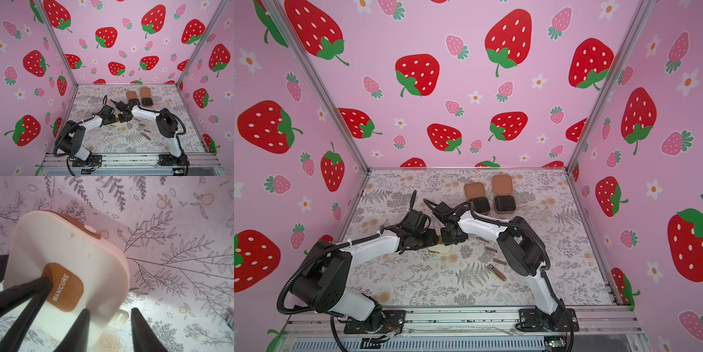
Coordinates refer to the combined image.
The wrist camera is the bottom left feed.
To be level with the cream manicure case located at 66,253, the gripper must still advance 0.016 m.
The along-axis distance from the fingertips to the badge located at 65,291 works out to 0.011 m.
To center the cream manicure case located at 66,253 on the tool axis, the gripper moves 0.037 m left and 0.049 m up.
